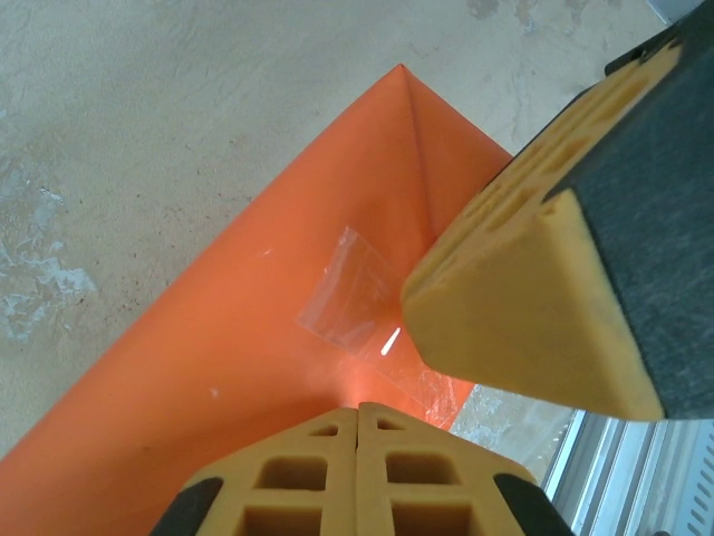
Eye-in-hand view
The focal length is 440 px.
Give the sideways, vertical and forward/back distances from the fingertips to the orange paper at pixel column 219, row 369. I need it in cm.
2.6 cm to the left; 1.8 cm up; 0.4 cm back

